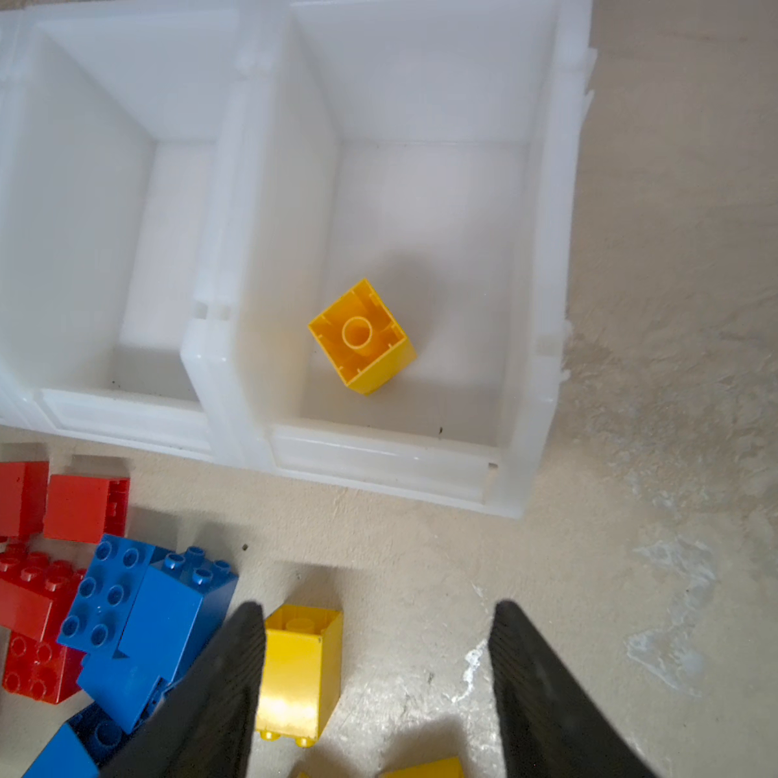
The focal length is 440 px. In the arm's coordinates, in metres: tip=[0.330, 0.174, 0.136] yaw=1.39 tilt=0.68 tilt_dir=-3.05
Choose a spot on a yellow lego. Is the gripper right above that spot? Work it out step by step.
Yellow lego: at (301, 666)
Where the gripper would land: (429, 543)
Gap right in the image ≈ -0.053 m
Gap up in the image ≈ -0.044 m
Image right, in the arm's axes = (cos(yaw), sin(yaw)) = (cos(1.39), sin(1.39)) = (0.180, 0.984)
Image up, in the arm's axes = (-sin(yaw), cos(yaw)) = (-0.984, 0.180)
Move = gap right × image right + gap up × image up = -0.053 × (0.180, 0.984) + (-0.044) × (-0.984, 0.180) = (0.034, -0.060) m
Goal = tip + move = (0.330, 0.174) + (0.034, -0.060) = (0.364, 0.114) m
Length of the move = √(0.034² + (-0.060)²) = 0.069 m
Lined up (within 0.02 m)? 0.069 ≥ 0.02, so no
